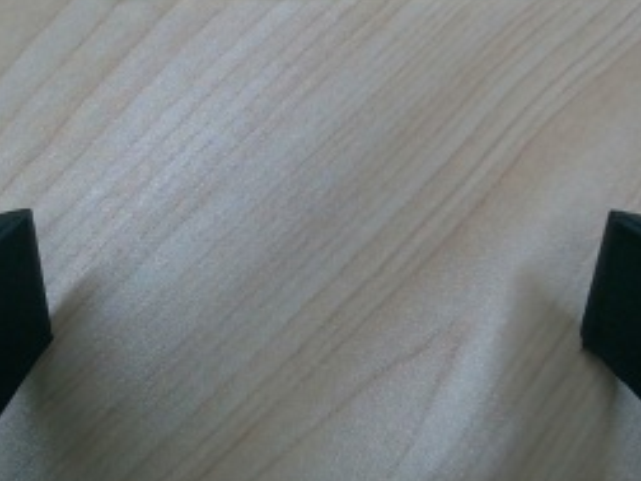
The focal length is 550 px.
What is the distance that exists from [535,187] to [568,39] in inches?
1.55

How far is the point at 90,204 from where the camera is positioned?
10.0cm

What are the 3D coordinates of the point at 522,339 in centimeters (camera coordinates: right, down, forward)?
(3.4, 1.7, 9.8)

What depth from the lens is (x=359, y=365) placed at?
94mm

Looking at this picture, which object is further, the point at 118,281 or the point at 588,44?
the point at 588,44

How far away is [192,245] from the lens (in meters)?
0.099

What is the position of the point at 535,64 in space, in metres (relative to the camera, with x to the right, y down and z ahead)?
(0.046, -0.038, 0.122)

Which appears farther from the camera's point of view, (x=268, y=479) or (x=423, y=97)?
(x=423, y=97)

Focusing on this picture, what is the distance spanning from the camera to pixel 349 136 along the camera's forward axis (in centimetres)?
11.1

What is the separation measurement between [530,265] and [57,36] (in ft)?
0.354

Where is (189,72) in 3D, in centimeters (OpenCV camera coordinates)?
(-2.8, -3.6, 11.4)

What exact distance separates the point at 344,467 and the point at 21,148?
0.084m

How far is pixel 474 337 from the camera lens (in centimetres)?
9.8

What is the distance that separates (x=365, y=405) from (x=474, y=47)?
8.0 centimetres

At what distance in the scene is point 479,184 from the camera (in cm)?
10.9

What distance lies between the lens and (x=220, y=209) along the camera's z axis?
10.2 centimetres

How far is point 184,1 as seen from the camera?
121mm

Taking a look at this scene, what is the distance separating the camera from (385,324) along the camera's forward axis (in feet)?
0.318

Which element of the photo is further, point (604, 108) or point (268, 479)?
point (604, 108)

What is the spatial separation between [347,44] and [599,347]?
7.6 centimetres

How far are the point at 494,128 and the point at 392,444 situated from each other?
0.065 meters
